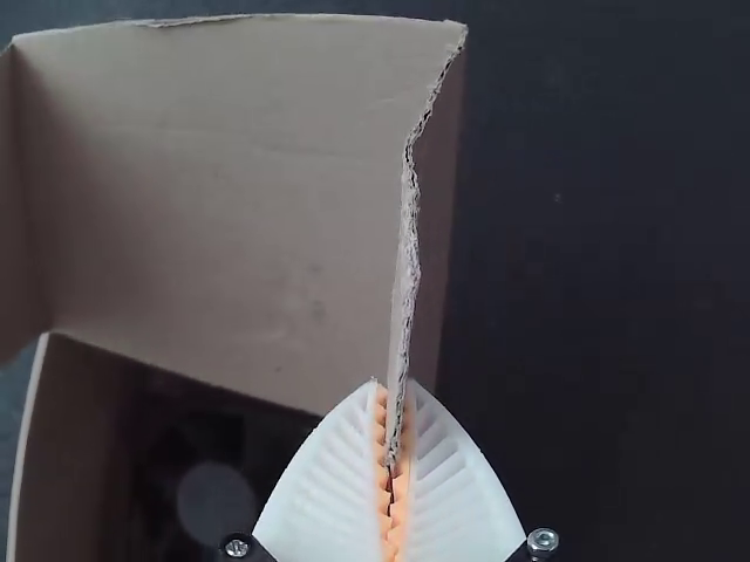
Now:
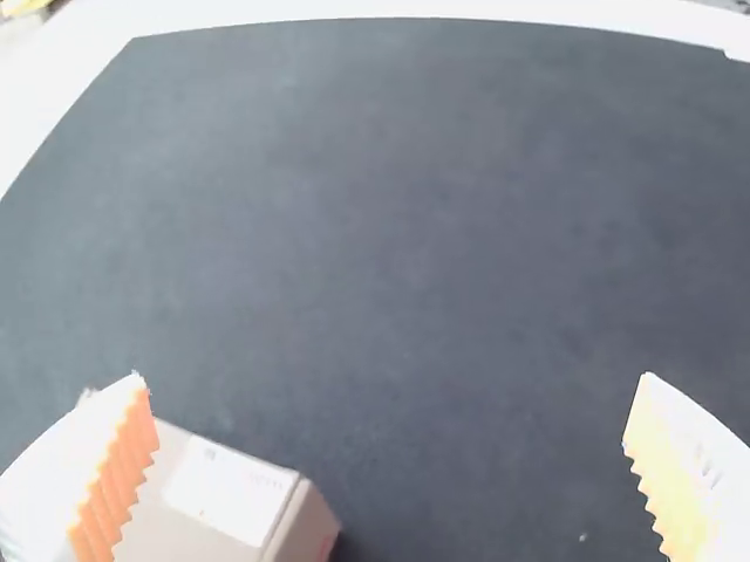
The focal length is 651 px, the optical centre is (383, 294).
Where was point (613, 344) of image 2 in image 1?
out of view
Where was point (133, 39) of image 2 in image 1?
out of view
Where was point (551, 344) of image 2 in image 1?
out of view
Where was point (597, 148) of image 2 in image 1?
out of view
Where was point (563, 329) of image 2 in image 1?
out of view
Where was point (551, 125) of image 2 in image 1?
out of view
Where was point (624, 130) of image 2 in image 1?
out of view
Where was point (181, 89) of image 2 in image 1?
out of view
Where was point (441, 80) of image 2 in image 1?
out of view
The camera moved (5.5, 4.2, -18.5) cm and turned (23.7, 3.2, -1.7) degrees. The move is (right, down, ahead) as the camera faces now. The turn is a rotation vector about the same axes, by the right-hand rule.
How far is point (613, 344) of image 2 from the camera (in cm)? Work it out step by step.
Same point in image 1: out of view, so can't triangulate
Estimated depth ≈ 46.6 cm
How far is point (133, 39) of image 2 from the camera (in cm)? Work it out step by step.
Same point in image 1: out of view, so can't triangulate
Estimated depth ≈ 96.4 cm
